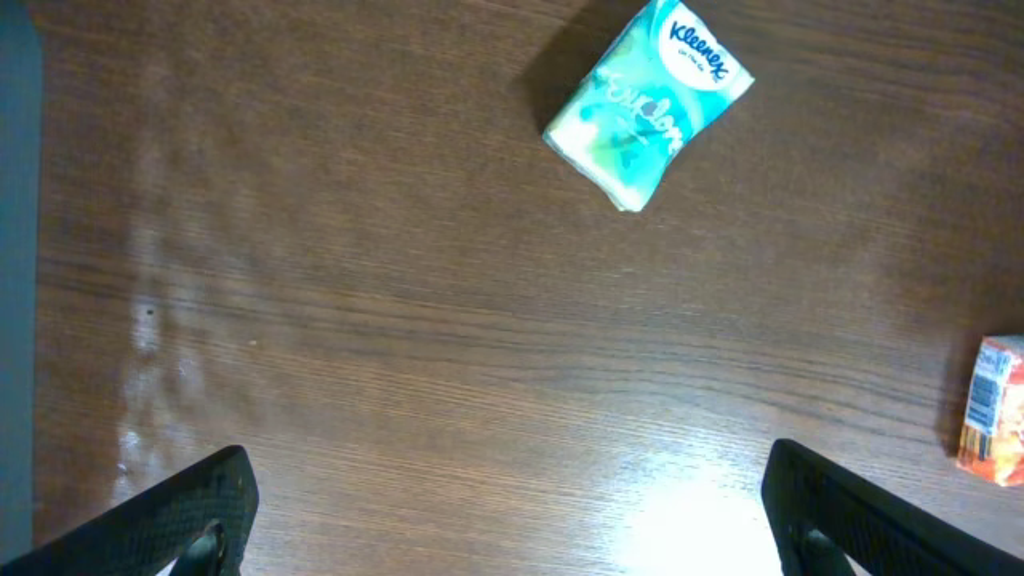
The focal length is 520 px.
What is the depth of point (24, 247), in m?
0.24
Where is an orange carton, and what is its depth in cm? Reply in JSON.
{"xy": [989, 456], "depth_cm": 26.8}
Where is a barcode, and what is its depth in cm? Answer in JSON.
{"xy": [983, 405], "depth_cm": 27.1}
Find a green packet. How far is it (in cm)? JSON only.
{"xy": [666, 80], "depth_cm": 20.9}
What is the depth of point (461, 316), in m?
0.26
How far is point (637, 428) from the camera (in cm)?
27.7
